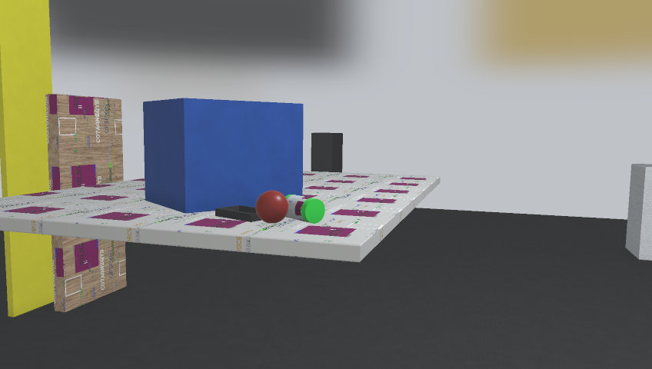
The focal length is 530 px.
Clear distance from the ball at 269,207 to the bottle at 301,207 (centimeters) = 1.1
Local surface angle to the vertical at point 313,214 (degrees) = 0
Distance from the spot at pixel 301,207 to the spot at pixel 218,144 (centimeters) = 28.2
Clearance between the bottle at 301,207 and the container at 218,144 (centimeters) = 13.7
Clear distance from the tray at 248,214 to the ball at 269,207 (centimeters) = 1.1
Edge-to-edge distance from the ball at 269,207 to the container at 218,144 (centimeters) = 17.9
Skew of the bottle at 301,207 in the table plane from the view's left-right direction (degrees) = 51
